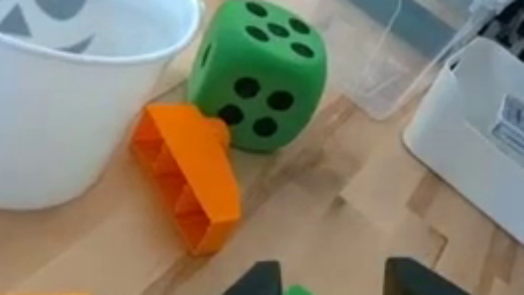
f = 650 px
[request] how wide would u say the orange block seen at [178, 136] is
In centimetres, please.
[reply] Somewhere near 4.7cm.
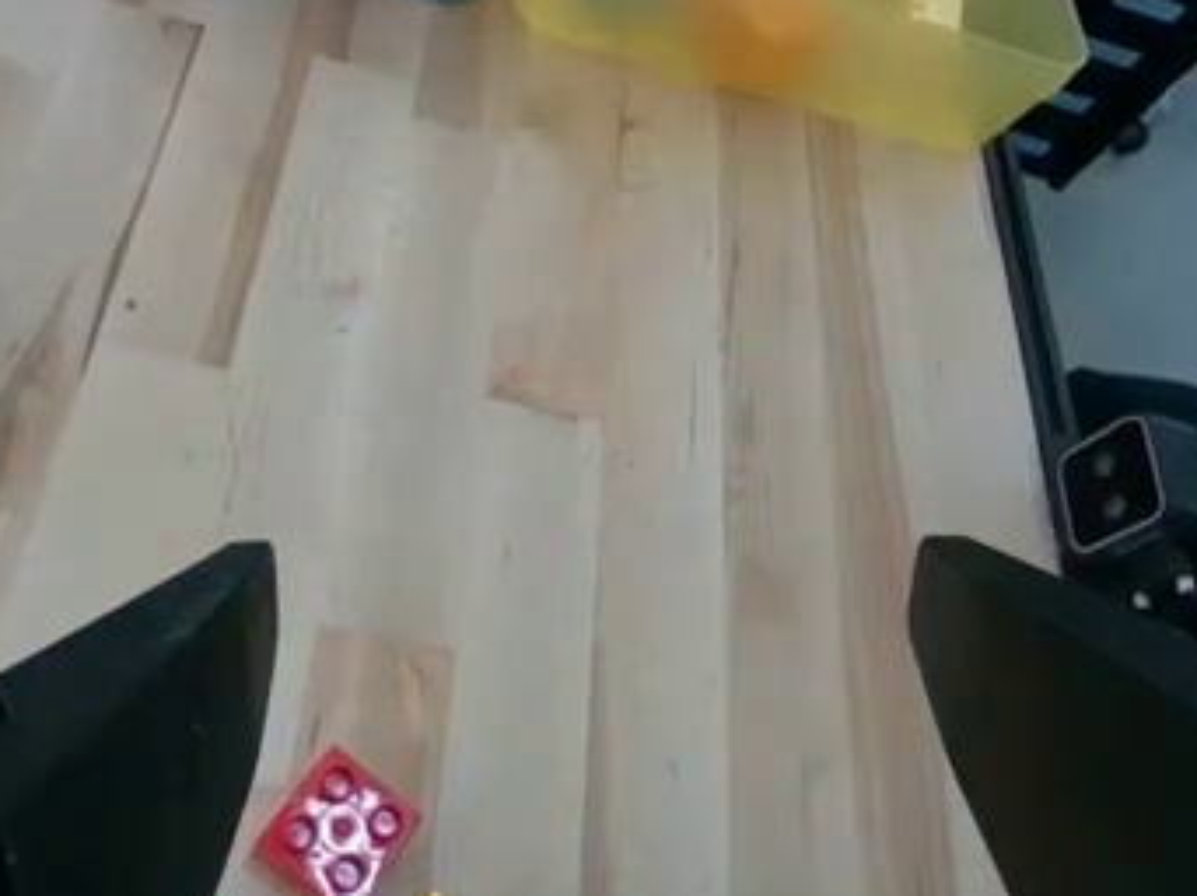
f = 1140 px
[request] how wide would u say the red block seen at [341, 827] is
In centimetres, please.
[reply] Somewhere near 3.1cm.
